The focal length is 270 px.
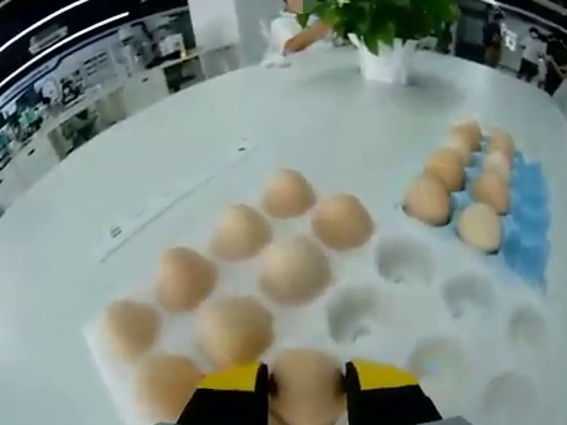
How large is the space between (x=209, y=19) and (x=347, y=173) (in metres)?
3.52

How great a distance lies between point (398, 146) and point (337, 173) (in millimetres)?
111

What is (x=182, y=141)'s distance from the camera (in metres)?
0.44

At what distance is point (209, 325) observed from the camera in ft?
0.41

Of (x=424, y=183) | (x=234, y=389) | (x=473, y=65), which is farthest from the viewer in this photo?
(x=473, y=65)

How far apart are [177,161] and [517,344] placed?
0.44 metres

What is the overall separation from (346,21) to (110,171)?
22.96 inches

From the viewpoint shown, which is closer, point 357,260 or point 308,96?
point 357,260

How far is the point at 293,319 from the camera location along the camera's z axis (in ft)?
0.46

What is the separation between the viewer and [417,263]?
0.16 m

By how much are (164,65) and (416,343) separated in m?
2.78

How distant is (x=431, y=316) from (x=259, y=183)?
227mm

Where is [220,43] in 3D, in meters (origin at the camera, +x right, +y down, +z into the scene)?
(-0.801, -2.120, 2.757)

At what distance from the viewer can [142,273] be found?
0.734 feet

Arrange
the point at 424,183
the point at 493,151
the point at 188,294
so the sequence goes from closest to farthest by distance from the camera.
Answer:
1. the point at 188,294
2. the point at 424,183
3. the point at 493,151

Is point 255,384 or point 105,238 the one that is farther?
point 105,238

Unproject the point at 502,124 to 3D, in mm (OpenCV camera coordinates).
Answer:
(455, -205, 398)

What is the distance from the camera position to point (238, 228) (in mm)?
177

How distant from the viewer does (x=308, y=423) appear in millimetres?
89

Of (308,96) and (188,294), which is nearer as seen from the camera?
(188,294)

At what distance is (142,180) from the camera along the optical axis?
14.17 inches

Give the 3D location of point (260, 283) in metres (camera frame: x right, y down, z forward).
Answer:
(-0.014, 0.042, 0.154)

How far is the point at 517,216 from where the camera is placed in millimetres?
168
